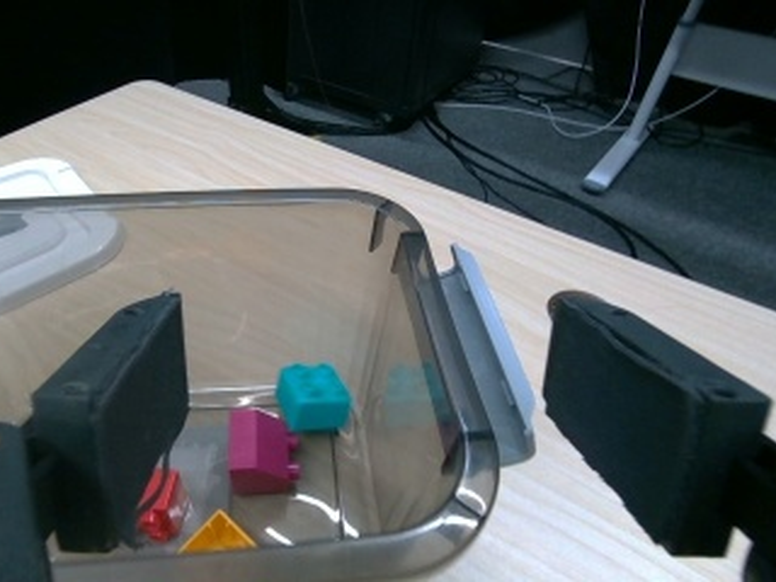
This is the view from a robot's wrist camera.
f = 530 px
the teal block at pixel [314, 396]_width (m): 0.04
